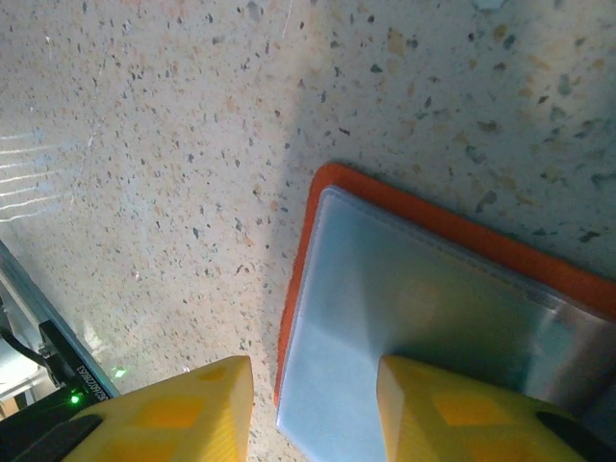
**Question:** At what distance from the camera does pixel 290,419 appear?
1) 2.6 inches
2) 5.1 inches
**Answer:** 2) 5.1 inches

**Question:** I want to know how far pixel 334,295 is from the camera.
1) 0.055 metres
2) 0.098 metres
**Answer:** 2) 0.098 metres

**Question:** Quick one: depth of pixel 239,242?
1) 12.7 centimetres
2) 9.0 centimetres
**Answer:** 1) 12.7 centimetres

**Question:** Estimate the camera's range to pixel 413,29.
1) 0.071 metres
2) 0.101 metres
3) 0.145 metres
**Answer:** 1) 0.071 metres

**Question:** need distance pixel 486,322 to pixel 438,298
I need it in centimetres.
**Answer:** 1.0 centimetres

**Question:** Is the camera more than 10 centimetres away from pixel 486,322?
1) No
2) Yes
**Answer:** 1) No

